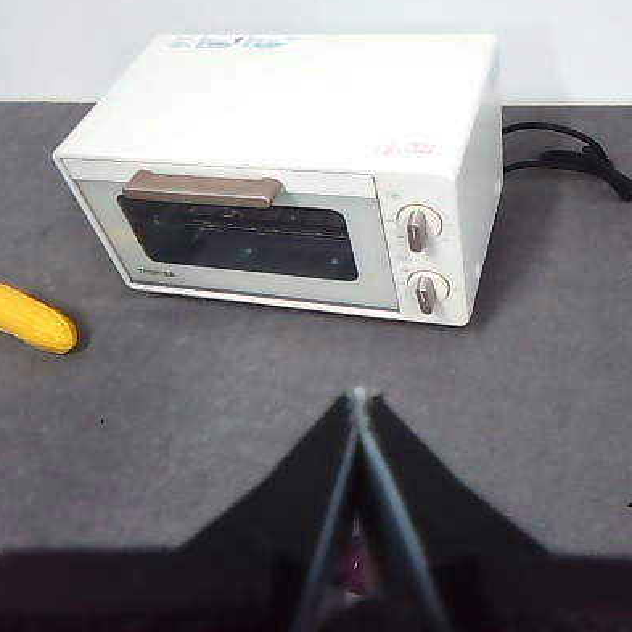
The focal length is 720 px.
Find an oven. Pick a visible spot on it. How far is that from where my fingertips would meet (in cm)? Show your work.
Where the fingertips would meet: at (364, 411), depth ≈ 13.4 cm
Oven: at (290, 177), depth ≈ 57.9 cm
Ahead = object depth − fingertip depth = 57.9 − 13.4 = 44.5 cm
Right of the fingertips ≈ -6.0 cm
Down from the fingertips ≈ -10.1 cm
Straight-line distance = √(ahead² + right² + down²) = √(44.5² + (-6.0)² + (-10.1)²) = 46.0 cm
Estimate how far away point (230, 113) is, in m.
0.636
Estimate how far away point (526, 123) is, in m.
0.906
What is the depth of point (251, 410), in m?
0.663
